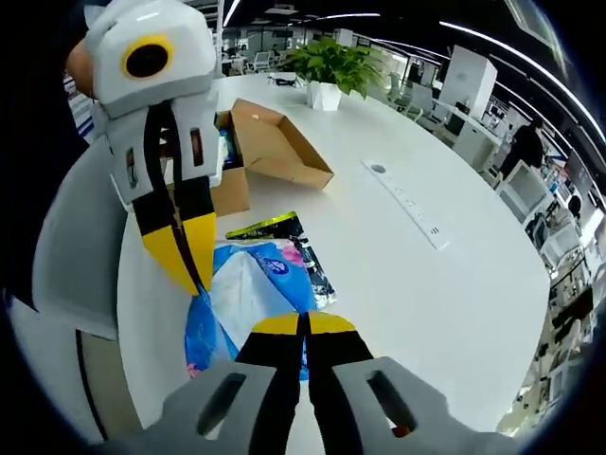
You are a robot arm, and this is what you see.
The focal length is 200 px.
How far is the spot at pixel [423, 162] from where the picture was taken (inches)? 21in.
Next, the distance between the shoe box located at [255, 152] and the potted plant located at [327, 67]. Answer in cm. 53cm.
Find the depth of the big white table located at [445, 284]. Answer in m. 0.28m.
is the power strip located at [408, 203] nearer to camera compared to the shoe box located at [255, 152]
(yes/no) No.
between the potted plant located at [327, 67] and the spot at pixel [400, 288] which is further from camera The potted plant located at [327, 67].
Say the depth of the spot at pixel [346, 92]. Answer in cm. 62cm.
